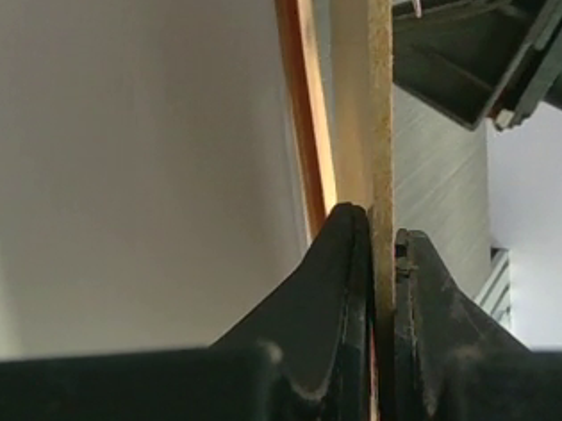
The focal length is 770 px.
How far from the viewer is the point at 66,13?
293mm

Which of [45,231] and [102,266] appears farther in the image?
[102,266]

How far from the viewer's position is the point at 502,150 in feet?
2.65

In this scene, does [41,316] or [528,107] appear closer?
[41,316]

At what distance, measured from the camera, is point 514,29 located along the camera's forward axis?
1.181 ft

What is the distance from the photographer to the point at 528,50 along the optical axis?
37.0 centimetres

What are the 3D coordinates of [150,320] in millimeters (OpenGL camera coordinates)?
(-54, -47, -353)

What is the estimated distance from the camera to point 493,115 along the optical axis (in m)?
0.39

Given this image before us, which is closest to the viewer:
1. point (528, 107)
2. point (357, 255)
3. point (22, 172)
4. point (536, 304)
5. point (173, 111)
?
point (357, 255)

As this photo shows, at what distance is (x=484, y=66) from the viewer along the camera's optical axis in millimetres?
374

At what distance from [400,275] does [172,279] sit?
261 mm

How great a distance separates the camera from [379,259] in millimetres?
109

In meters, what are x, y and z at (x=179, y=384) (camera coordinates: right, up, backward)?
(-0.004, -0.007, -0.035)

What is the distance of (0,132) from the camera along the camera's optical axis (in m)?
0.28

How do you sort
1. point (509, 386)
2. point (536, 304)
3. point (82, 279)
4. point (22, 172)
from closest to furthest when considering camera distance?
point (509, 386) → point (22, 172) → point (82, 279) → point (536, 304)

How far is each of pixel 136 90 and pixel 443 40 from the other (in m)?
0.15

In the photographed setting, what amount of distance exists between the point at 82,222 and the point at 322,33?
0.675ft

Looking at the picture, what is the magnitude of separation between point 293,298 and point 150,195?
0.25 meters

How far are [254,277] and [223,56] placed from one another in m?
0.12

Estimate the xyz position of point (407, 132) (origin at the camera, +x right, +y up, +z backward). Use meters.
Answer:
(0.098, 0.059, -0.581)

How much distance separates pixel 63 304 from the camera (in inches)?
12.23

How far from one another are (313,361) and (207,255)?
30.3 centimetres

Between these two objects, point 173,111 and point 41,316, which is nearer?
point 41,316
